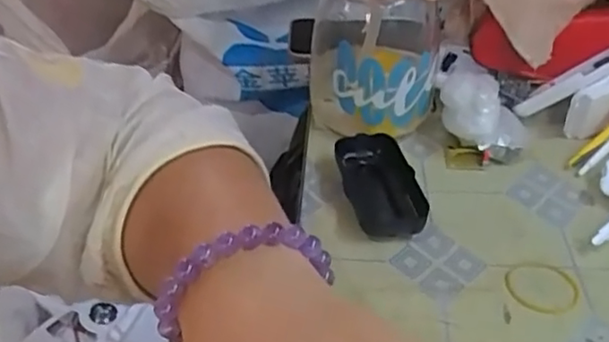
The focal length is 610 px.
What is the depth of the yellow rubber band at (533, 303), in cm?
42.1
